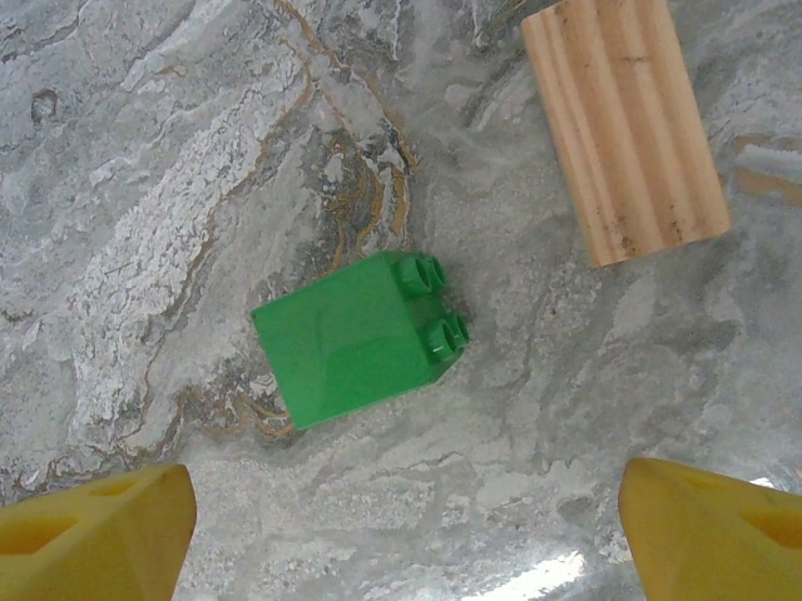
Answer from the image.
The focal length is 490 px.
Splitting the picture with one vertical line so the green brick at (357, 339) and the ribbed wooden block at (625, 125) land on different sides, which side gets the green brick at (357, 339): left or right?
Answer:
Left.
If the green brick at (357, 339) were packed so it is in the same image column as the ribbed wooden block at (625, 125), would that mean pushing it right?
Answer:
Yes.
